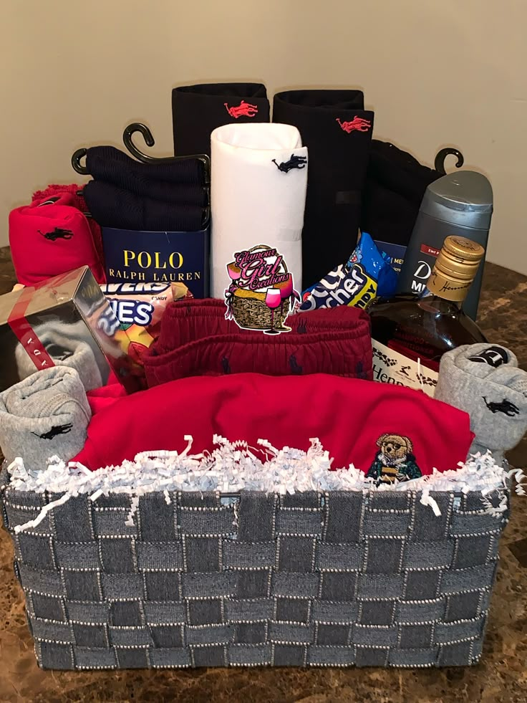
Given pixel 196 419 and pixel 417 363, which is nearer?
pixel 196 419

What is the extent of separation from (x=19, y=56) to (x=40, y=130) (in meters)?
0.17

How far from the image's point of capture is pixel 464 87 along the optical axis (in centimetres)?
140

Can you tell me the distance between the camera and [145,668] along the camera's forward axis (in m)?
0.55

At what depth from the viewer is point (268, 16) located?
1533 millimetres

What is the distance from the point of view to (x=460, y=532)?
1.68 feet

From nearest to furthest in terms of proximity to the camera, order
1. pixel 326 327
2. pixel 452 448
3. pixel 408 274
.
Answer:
pixel 452 448 → pixel 326 327 → pixel 408 274

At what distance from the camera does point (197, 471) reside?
491 mm

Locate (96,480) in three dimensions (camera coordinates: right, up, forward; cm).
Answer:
(-12, -10, 48)

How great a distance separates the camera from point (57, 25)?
5.04ft

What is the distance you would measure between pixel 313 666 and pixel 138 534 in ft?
0.65

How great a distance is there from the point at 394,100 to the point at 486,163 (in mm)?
256

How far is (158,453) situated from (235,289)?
20 cm

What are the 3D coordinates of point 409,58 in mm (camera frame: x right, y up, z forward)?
(323, 645, 1431)

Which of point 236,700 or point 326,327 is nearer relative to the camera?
point 236,700

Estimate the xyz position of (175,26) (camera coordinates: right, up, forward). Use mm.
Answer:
(-216, 793, 1587)

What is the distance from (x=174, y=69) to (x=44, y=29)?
31cm

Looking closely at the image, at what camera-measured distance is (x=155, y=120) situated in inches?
66.7

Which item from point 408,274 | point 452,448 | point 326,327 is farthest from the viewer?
point 408,274

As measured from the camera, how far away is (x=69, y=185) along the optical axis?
0.84 m

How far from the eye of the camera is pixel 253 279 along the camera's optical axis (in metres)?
0.64

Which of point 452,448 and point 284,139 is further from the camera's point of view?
point 284,139

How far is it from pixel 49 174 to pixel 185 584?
1396 mm
